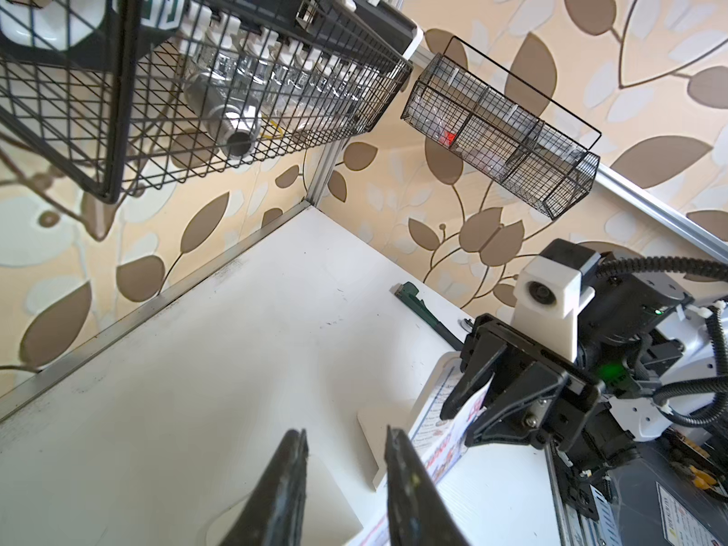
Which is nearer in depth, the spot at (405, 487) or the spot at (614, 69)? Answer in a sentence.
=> For the spot at (405, 487) versus the spot at (614, 69), closer to the camera is the spot at (405, 487).
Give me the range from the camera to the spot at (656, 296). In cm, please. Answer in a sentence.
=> The camera is separated from the spot at (656, 296) by 27.4 cm.
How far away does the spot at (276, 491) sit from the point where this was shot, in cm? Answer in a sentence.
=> The range from the camera to the spot at (276, 491) is 6.7 cm.
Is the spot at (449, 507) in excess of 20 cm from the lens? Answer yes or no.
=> Yes.
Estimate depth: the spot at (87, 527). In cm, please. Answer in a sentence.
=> The camera's distance to the spot at (87, 527) comes out to 26.3 cm.
